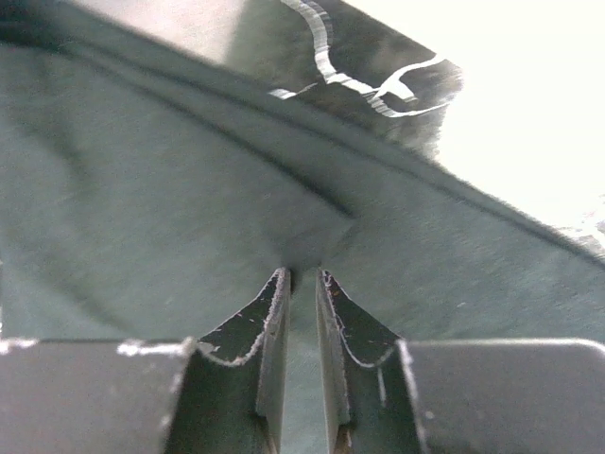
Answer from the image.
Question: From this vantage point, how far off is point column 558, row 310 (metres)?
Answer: It's about 0.146m away.

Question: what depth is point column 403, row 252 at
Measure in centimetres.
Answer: The depth is 14.7cm.

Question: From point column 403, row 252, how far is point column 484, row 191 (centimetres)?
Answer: Around 3.7cm.

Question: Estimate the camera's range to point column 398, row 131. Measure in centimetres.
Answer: Close to 13.0cm.

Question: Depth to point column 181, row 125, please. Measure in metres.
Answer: Its depth is about 0.142m.

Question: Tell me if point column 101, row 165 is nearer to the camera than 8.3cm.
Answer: No.

